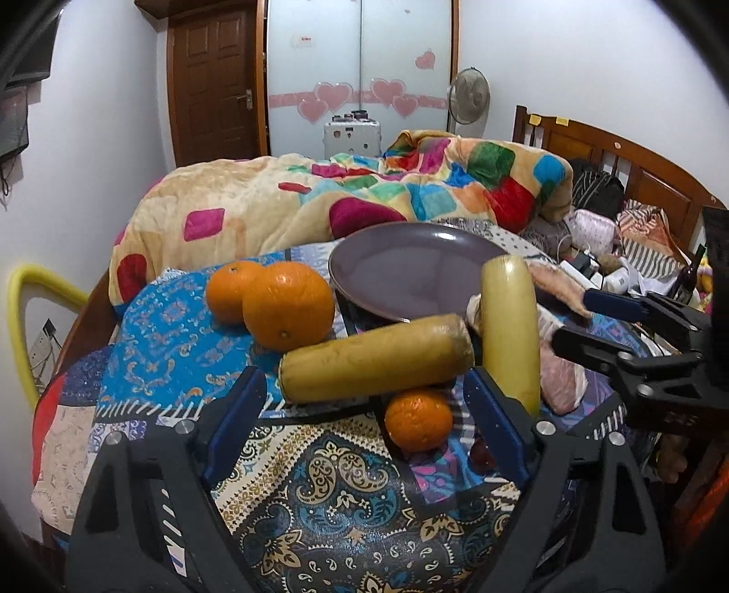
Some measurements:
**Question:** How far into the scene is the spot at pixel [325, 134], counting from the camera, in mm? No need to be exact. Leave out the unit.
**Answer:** 1547

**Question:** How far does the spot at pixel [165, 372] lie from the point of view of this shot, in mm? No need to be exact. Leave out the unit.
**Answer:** 178

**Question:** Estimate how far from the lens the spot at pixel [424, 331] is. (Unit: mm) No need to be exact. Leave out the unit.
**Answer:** 134

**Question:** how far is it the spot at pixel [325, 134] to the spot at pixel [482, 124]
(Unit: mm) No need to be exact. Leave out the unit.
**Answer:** 1146

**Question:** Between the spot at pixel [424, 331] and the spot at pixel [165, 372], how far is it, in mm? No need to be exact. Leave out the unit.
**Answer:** 201

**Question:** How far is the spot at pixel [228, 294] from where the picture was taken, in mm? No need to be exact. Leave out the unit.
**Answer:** 208

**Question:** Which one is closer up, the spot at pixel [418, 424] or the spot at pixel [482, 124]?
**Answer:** spot at pixel [418, 424]

